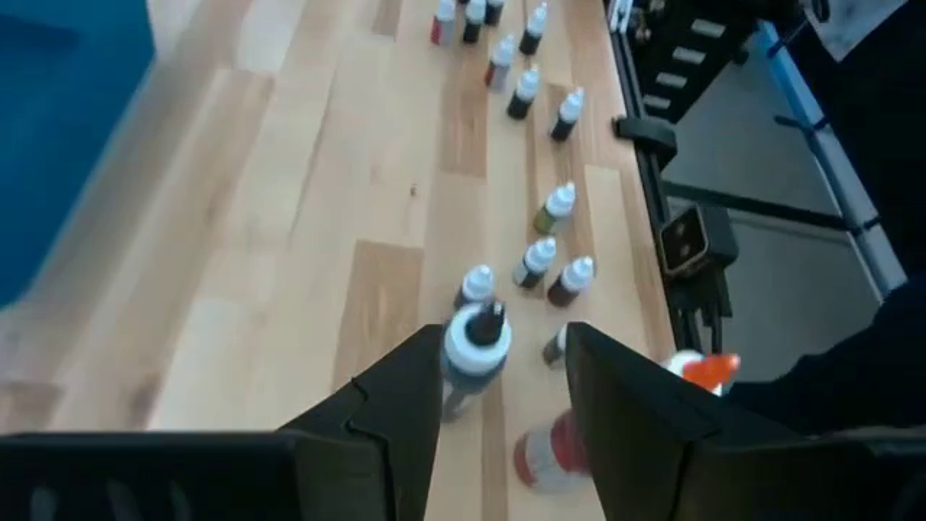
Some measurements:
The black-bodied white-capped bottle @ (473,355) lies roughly 9 cm from the fingertips.
